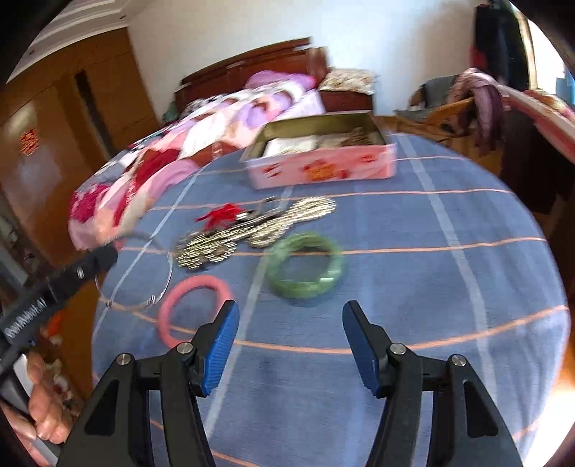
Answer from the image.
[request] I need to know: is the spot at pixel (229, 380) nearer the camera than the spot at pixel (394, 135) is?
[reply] Yep.
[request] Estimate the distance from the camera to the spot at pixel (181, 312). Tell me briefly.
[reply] Close to 18.0 centimetres.
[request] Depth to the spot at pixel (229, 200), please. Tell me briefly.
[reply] Roughly 29.5 centimetres.
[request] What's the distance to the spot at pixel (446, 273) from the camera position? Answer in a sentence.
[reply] The camera is 14.8 centimetres from the spot at pixel (446, 273).
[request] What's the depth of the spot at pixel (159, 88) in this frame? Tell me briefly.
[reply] Around 221.3 centimetres.
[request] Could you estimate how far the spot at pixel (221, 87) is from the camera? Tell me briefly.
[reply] Around 195.4 centimetres.
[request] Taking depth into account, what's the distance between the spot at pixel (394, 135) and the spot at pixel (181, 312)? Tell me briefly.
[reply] Around 41.6 centimetres, point to point.
